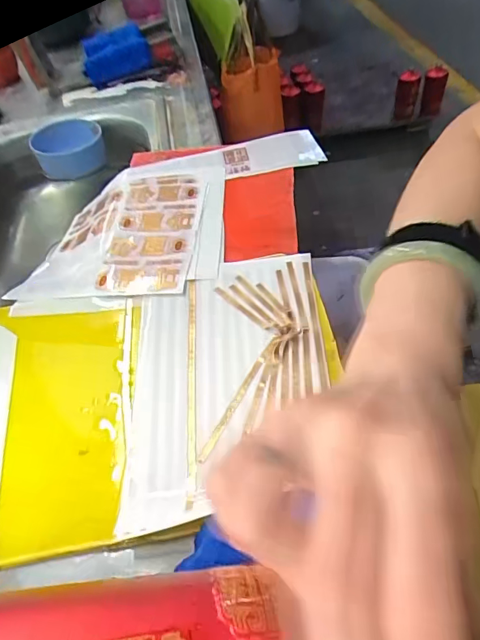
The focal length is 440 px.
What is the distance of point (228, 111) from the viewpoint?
1.106 m

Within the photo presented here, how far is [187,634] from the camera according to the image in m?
0.158

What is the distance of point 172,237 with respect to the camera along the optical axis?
0.481 m

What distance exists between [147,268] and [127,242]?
50 millimetres

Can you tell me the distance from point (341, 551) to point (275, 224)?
40.3 centimetres

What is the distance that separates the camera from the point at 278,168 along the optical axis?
21.84 inches

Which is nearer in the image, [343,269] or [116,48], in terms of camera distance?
[116,48]

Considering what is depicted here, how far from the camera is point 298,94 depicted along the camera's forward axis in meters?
1.898

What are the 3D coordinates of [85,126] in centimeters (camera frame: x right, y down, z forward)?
(-25.8, -32.3, 72.6)

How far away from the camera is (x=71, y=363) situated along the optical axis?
386mm

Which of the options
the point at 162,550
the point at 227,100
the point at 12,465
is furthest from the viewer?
the point at 227,100

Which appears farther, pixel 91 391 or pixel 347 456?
pixel 91 391

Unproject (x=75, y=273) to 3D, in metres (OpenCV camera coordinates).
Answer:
(-0.178, -0.050, 0.471)

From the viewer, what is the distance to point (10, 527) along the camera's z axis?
1.008ft

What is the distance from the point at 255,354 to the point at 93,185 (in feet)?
1.638

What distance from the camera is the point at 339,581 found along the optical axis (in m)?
0.113

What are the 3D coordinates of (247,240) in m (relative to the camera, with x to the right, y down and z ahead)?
(0.008, -0.087, 0.476)

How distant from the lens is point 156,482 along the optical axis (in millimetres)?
316

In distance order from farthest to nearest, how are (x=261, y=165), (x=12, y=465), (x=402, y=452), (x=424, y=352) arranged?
(x=261, y=165), (x=12, y=465), (x=424, y=352), (x=402, y=452)

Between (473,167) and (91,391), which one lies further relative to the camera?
(91,391)

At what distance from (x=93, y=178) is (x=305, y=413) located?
67.9cm

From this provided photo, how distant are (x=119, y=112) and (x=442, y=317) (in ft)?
2.259

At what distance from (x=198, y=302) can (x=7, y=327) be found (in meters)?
0.189
